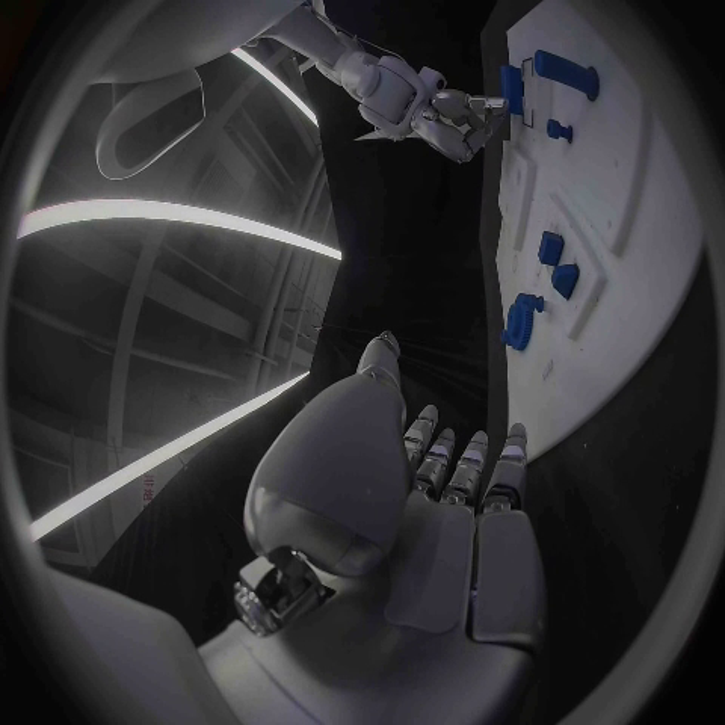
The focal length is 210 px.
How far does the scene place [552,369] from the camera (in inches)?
4.36

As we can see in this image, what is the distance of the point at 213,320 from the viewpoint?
5.899 ft

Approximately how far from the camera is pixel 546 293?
0.12 metres

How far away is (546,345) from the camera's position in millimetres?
122
